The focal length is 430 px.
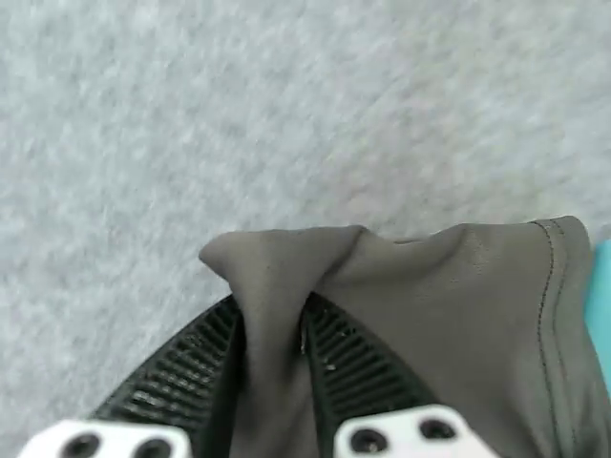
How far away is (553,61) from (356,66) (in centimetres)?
12.1

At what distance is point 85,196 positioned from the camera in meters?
0.190

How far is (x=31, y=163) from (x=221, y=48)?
0.098m

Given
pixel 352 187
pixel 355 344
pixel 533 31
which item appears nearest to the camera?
pixel 355 344

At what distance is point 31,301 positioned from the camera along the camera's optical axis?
185 mm

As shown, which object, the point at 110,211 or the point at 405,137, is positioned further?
the point at 405,137

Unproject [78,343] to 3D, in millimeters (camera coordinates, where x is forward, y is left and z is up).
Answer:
(189, 94, -51)

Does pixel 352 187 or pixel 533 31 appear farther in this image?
pixel 533 31

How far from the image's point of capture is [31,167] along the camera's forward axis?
0.609 ft

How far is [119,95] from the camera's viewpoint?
0.194m

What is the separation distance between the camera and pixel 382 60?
224mm

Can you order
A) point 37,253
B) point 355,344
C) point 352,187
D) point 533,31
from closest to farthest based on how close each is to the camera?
point 355,344, point 37,253, point 352,187, point 533,31

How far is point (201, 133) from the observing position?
20.2 cm

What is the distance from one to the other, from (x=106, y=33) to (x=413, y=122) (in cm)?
15.3

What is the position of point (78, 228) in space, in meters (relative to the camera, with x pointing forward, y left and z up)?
(0.190, 0.094, -0.001)

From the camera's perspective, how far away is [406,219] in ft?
0.741

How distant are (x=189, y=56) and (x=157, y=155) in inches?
1.90

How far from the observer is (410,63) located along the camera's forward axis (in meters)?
0.228

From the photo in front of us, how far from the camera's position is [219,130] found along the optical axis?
8.04 inches

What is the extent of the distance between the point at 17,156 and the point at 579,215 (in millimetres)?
290

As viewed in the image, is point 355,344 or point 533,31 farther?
point 533,31

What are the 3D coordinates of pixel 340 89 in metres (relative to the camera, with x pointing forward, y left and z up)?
(0.218, -0.023, 0.068)

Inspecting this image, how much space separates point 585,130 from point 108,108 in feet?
0.852
